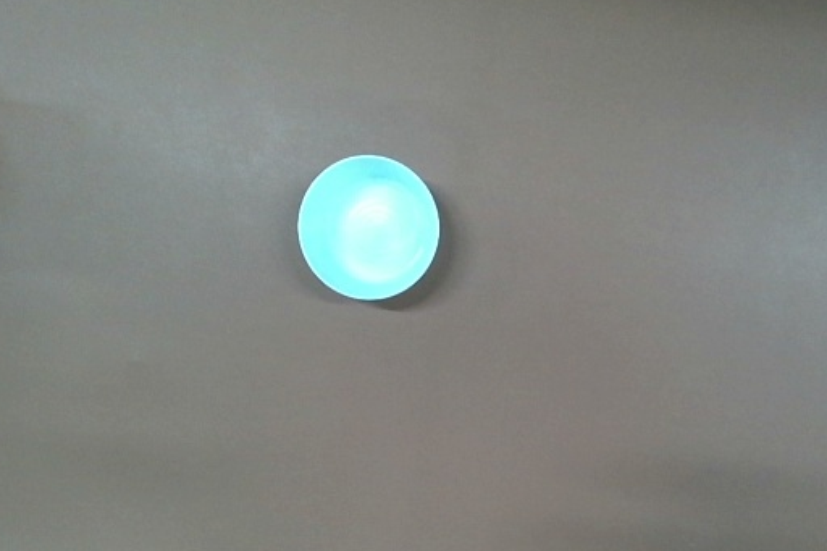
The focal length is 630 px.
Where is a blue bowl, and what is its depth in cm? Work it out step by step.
Location: (370, 220)
Endpoints: (369, 155), (369, 299)
Size in the image = 299 − 155 = 144 px
True size ≈ 12.1 cm
Depth = focal length × true size / size in the image = 630 × 12.1 / 144 = 52.9 cm
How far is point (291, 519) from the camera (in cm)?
60.0
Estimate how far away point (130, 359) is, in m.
0.59
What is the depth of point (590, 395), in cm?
57.4
